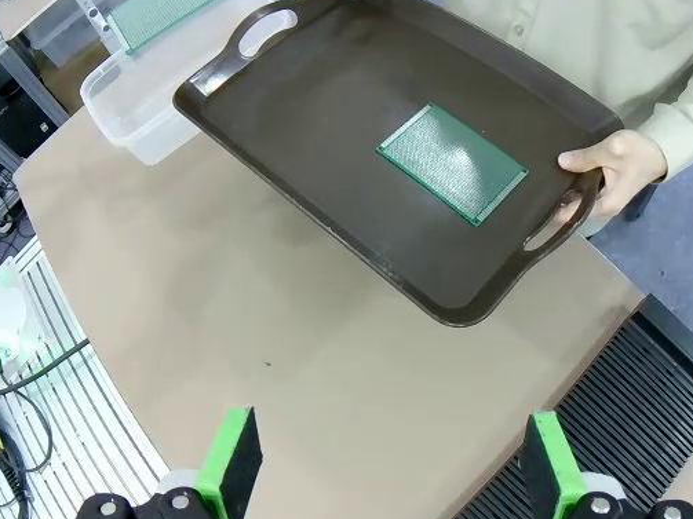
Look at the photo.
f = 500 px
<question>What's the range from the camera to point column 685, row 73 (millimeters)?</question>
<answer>~447 mm.</answer>
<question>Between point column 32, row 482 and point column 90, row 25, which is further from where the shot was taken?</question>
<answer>Point column 90, row 25.</answer>
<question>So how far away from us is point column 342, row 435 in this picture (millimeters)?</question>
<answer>~553 mm.</answer>
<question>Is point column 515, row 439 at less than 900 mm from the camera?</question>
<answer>Yes.</answer>
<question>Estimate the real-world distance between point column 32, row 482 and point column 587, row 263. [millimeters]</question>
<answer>~980 mm.</answer>
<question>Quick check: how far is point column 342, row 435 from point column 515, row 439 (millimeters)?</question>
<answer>~205 mm.</answer>
